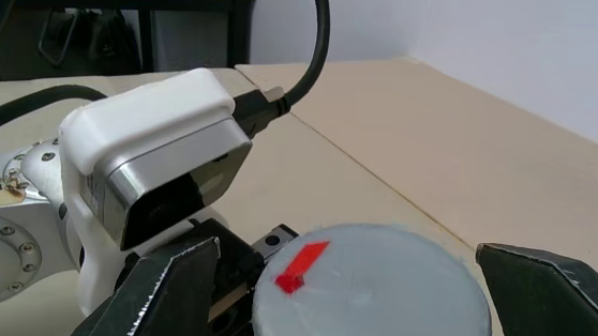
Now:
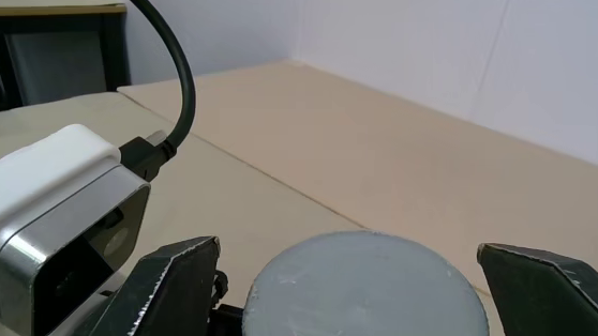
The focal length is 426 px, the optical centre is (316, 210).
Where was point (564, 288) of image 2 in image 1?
on the gripper
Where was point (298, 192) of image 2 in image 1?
[389, 185]
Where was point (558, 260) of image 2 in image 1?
on the gripper
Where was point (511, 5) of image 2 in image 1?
out of view
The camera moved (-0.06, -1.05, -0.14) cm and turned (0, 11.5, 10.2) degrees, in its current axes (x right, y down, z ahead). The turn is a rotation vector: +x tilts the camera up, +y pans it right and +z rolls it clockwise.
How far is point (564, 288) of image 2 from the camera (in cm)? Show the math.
Same point in image 1: it moves with the camera, so can't triangulate
Depth ≈ 7.1 cm
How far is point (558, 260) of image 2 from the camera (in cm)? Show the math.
Same point in image 1: it moves with the camera, so can't triangulate
Depth ≈ 7.7 cm
